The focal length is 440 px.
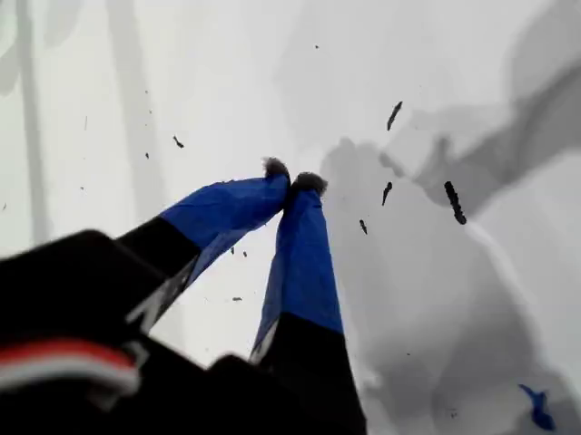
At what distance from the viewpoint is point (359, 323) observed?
172 mm
